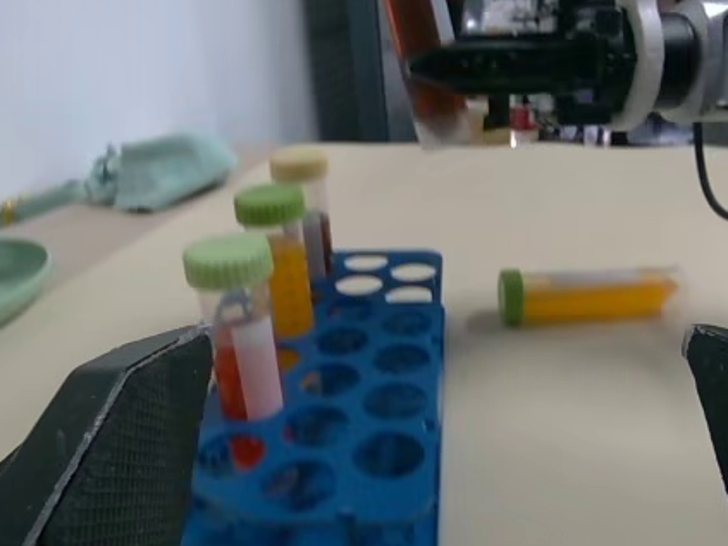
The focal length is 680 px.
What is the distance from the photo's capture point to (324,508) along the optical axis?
0.235 m

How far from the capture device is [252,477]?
0.839 ft

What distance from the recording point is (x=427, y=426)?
0.278m

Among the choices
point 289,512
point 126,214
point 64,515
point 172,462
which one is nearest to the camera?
point 64,515

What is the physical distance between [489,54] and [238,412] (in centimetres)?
20.6

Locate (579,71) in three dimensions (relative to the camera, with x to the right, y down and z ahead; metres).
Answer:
(0.105, -0.098, 0.330)

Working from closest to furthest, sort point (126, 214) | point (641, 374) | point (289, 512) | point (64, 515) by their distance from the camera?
point (64, 515) < point (289, 512) < point (641, 374) < point (126, 214)

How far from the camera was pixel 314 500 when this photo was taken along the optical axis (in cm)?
25.3

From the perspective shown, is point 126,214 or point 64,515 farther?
point 126,214

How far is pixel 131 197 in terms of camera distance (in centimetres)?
74.3

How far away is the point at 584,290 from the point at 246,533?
0.255 metres

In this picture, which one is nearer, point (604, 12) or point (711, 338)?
point (711, 338)

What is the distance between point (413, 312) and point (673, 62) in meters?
0.183

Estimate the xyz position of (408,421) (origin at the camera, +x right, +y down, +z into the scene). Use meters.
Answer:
(0.019, 0.061, 0.277)

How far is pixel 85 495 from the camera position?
0.208 feet

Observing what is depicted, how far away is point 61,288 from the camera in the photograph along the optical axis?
0.562 metres

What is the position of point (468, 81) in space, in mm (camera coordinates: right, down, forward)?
(53, -95, 339)

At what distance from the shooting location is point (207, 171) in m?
0.776

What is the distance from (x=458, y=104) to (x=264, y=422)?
0.191m

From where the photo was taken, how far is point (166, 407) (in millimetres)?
83

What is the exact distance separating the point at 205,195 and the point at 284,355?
1.557ft

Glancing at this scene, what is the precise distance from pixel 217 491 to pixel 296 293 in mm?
123

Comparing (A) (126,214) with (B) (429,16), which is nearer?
(B) (429,16)
